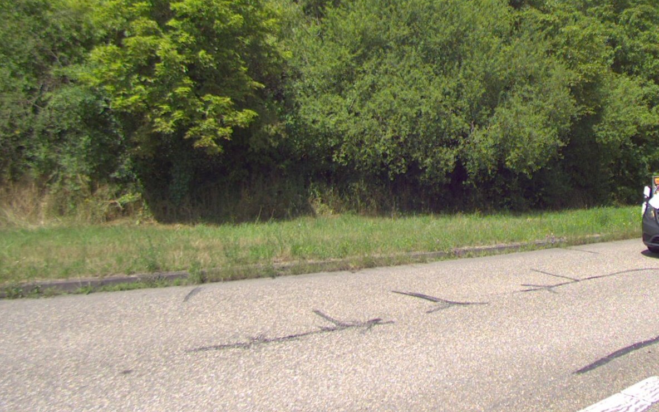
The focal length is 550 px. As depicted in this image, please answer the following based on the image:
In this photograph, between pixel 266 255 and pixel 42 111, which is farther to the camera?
pixel 42 111

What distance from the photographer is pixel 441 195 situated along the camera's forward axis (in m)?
16.8

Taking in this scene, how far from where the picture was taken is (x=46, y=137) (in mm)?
13347

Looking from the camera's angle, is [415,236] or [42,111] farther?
[42,111]

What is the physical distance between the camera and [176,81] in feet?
39.4

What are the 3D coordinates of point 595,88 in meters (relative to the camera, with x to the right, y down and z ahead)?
(10.08, -4.23, 19.60)

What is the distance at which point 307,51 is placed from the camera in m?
15.5

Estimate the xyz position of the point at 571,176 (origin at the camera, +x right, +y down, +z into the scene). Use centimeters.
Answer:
(853, -98, 1857)

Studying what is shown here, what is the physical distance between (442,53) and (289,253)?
346 inches

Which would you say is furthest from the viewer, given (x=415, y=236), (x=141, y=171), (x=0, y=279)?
(x=141, y=171)

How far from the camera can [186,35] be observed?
1150 cm

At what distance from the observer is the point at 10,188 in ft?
43.4

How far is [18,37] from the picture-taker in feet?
47.3

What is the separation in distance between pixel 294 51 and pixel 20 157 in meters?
7.71

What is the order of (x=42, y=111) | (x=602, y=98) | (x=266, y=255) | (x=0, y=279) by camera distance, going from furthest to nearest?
(x=602, y=98)
(x=42, y=111)
(x=266, y=255)
(x=0, y=279)

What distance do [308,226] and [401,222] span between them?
2377 millimetres

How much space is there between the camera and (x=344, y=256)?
8027 millimetres

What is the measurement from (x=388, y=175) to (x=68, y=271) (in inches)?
428

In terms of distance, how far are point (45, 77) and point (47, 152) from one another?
1.88 metres

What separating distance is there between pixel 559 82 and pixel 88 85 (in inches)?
458

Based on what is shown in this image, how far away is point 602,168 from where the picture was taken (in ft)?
64.6

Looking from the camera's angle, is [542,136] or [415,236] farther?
[542,136]

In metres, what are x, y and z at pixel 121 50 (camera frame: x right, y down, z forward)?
(-4.39, -3.21, 12.29)
